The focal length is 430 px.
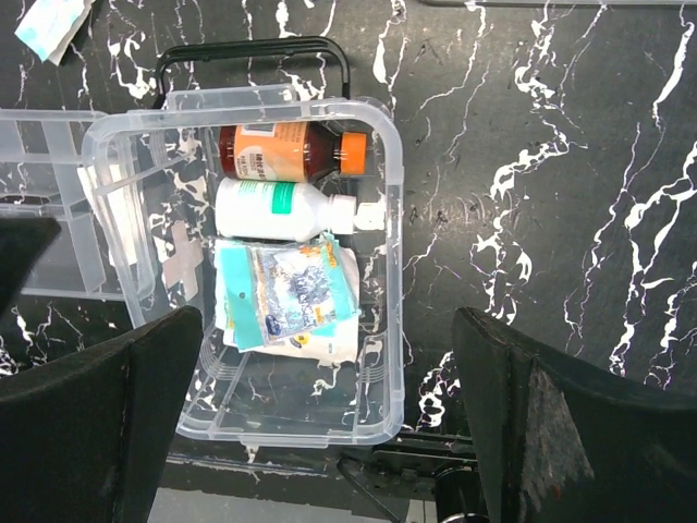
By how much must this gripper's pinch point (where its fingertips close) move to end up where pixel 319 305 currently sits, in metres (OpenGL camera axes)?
(-0.014, -0.013, -0.172)

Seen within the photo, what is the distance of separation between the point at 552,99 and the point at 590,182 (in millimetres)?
70

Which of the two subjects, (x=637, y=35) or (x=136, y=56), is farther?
(x=136, y=56)

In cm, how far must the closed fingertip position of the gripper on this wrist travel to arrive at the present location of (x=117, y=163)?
16.5

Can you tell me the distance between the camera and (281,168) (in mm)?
291

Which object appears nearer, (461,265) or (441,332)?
(461,265)

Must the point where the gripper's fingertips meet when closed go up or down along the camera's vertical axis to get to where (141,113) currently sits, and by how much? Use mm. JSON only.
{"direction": "up", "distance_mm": 92}

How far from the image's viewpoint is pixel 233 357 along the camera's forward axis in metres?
0.367

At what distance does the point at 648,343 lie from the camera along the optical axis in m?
0.372

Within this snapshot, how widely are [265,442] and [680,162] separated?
0.360 meters

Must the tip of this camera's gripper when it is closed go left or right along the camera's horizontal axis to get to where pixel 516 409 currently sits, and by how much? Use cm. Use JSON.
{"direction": "right", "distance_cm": 4.6}

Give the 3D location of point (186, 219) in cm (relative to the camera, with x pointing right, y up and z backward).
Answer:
(-13.8, 3.9, -36.3)

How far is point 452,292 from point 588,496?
30.2 centimetres

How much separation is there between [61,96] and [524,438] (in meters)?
0.391

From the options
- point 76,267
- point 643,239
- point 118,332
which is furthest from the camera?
point 118,332

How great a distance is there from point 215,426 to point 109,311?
18.9 centimetres

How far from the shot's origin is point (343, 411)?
31.2 centimetres

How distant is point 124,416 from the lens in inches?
3.73

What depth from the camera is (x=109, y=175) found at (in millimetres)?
232

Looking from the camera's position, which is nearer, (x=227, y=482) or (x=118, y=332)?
(x=118, y=332)

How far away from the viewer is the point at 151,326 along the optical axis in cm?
11.6

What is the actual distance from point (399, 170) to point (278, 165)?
0.364 feet

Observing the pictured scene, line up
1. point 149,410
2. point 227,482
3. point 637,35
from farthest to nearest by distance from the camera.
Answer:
point 227,482
point 637,35
point 149,410

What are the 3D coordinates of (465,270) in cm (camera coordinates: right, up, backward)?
(9.8, -0.4, -36.0)

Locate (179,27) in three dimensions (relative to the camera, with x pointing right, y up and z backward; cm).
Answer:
(-12.1, 16.9, -30.2)

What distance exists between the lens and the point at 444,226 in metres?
0.345

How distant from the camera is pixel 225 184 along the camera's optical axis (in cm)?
31.0
